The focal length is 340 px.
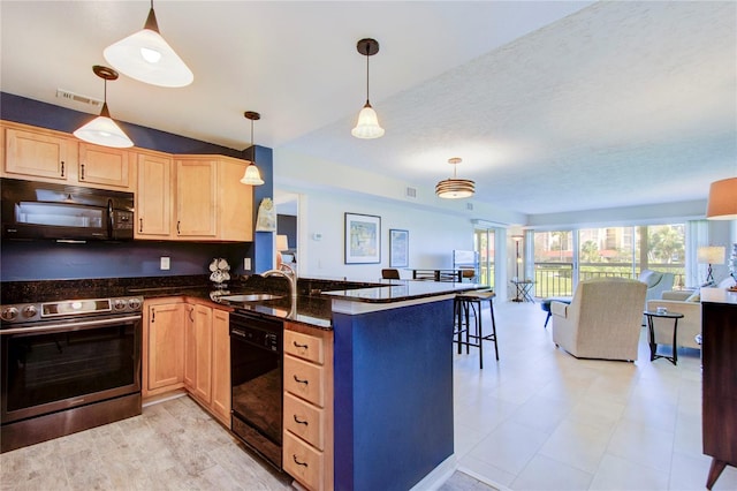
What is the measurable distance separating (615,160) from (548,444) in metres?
3.73

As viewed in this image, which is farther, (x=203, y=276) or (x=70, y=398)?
(x=203, y=276)

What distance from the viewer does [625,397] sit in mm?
2969

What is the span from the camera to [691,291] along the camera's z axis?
541cm

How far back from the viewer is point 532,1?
4.85 feet

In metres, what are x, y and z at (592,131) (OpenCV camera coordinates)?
(2.23, -1.13, 3.37)

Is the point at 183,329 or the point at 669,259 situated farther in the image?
the point at 669,259

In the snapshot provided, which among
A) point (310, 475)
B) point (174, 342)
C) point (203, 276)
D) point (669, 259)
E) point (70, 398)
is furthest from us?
point (669, 259)

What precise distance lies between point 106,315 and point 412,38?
2.73 meters

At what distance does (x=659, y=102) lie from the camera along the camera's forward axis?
272 centimetres

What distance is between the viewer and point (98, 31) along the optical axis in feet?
5.74

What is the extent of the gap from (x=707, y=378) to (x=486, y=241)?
7.23m

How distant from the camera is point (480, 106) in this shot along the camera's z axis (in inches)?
112

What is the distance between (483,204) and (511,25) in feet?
20.6

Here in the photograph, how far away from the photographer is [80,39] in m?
1.82

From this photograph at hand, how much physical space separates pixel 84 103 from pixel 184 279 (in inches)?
67.1

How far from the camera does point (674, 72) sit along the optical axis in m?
2.29

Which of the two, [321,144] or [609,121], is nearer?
[609,121]

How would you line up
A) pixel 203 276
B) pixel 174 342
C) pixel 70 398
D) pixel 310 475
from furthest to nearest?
1. pixel 203 276
2. pixel 174 342
3. pixel 70 398
4. pixel 310 475

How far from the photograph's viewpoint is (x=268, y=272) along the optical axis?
246 cm

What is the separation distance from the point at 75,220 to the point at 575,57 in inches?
147

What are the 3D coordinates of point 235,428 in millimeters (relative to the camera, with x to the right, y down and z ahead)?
(-864, 1186, 2199)

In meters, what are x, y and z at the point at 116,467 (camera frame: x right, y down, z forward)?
(-1.47, 1.29, 1.97)
